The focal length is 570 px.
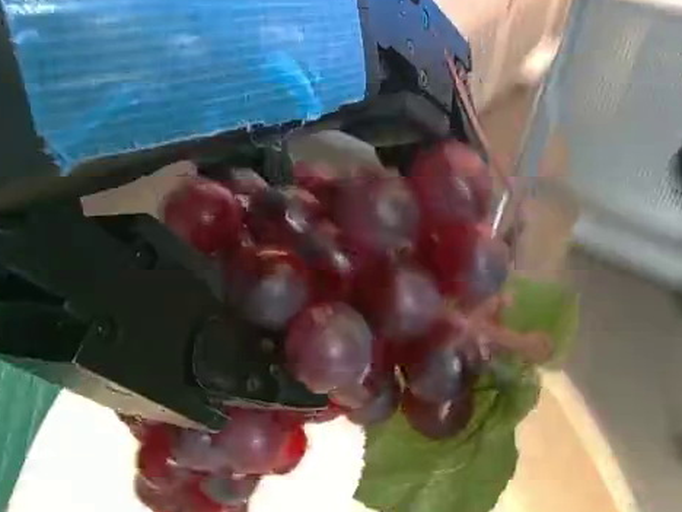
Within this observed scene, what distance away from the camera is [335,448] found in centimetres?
30.0

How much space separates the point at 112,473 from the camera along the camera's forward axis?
0.253m

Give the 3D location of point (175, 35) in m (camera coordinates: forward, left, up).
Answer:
(0.063, 0.018, 0.024)

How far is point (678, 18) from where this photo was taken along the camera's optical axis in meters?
0.778

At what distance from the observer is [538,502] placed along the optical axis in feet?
0.851

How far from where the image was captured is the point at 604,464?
0.241 m

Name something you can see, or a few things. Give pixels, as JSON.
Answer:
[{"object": "grapes", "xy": [344, 295]}]

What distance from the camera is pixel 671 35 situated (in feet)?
2.615

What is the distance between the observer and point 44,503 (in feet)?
0.720

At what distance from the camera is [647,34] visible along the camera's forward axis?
2.658ft
